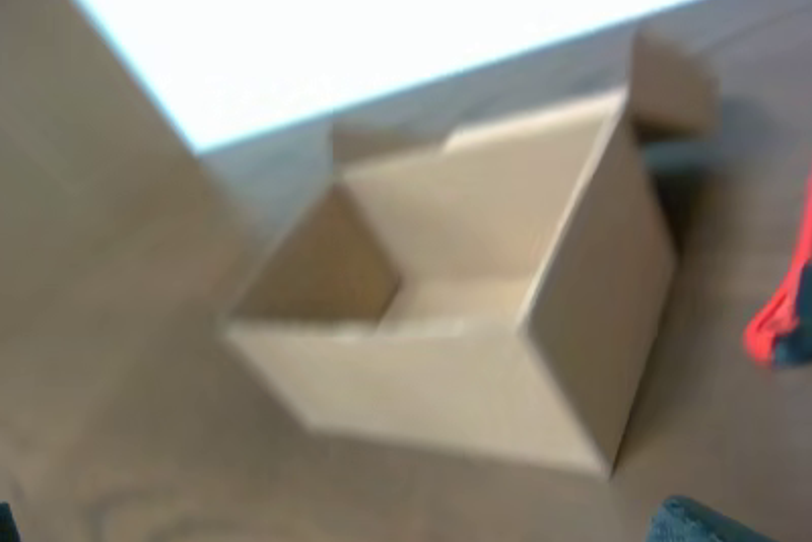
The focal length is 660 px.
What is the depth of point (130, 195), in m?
1.032
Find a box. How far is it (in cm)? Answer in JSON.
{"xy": [429, 366], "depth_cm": 28.1}
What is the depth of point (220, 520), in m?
0.407
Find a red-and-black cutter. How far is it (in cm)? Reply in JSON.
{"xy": [804, 323], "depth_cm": 27.1}
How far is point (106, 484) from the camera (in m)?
0.510
